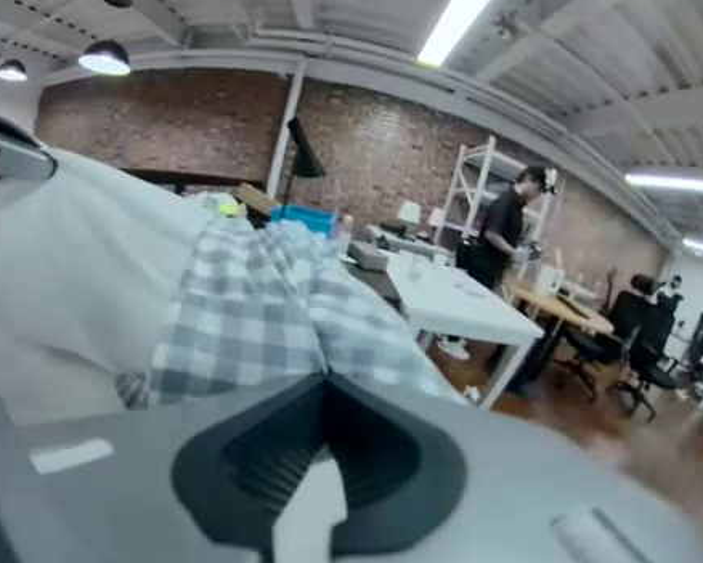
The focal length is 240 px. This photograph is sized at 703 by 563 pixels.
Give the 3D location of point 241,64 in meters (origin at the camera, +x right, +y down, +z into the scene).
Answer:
(-1.337, -2.736, 2.172)

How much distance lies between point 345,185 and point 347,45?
1.56m

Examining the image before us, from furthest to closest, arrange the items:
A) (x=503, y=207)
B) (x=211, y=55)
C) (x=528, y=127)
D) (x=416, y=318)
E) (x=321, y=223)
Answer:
(x=528, y=127)
(x=211, y=55)
(x=503, y=207)
(x=321, y=223)
(x=416, y=318)

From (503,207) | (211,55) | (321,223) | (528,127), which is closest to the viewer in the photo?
(321,223)

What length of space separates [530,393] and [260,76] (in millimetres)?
4356

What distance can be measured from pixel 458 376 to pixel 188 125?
4121 millimetres

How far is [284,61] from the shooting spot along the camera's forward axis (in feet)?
7.21

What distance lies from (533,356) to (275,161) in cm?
317.2

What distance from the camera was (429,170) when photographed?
9.050 feet

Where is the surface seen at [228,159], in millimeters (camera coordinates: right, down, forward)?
(-1545, -1544, 2603)

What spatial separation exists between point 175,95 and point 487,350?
490.4 cm

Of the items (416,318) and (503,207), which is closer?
(416,318)

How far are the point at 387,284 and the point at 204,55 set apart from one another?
3.63 m

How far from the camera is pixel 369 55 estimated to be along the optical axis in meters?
1.93

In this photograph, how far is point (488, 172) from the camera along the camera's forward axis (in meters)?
2.75

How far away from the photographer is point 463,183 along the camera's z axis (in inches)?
99.60

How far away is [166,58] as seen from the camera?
1985 millimetres

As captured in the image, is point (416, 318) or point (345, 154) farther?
point (345, 154)

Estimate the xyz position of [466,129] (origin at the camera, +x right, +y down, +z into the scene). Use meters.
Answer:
(1.491, -1.874, 2.593)

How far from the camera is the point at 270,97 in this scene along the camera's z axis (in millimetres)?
2381

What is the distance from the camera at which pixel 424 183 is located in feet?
9.21

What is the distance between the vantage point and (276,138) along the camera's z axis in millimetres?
2562

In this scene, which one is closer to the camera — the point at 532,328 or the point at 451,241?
the point at 532,328
